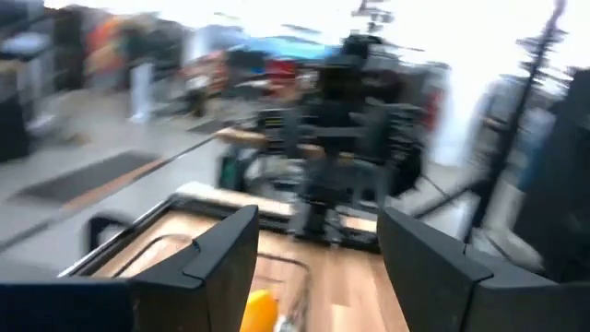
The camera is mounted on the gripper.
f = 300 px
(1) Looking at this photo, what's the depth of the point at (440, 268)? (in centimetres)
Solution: about 7.0 centimetres
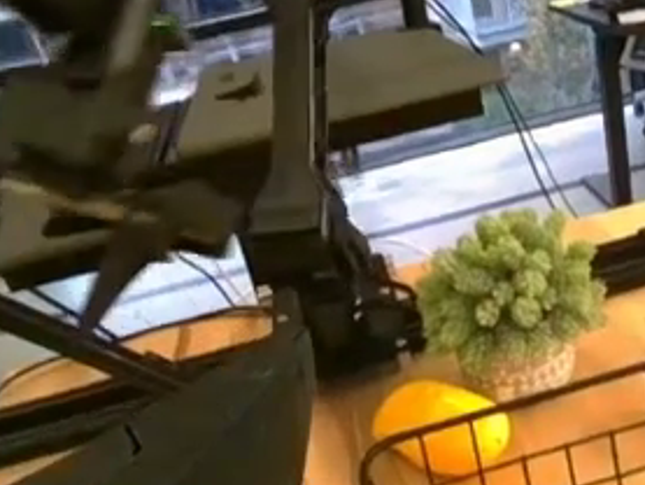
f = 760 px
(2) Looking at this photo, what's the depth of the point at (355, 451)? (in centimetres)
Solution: about 58.5 centimetres
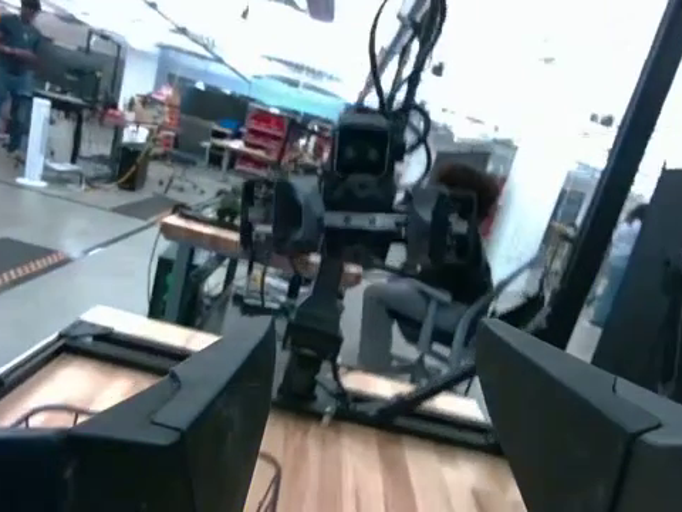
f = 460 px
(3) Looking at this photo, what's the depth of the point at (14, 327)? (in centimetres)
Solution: about 227.1 centimetres
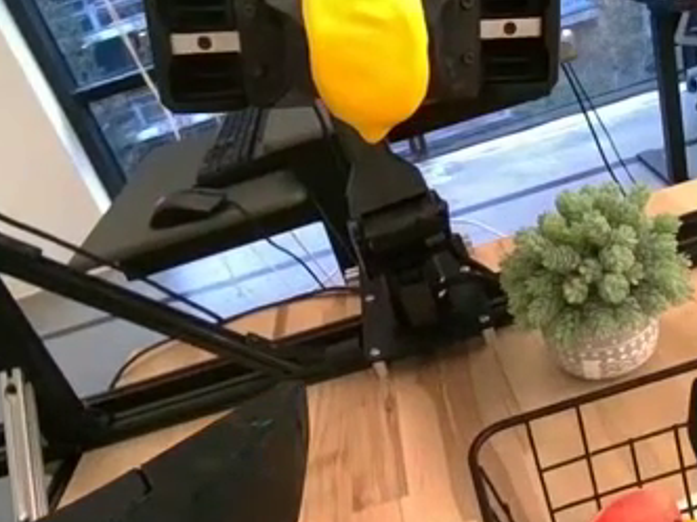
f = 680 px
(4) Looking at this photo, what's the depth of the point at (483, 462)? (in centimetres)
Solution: about 48.3 centimetres
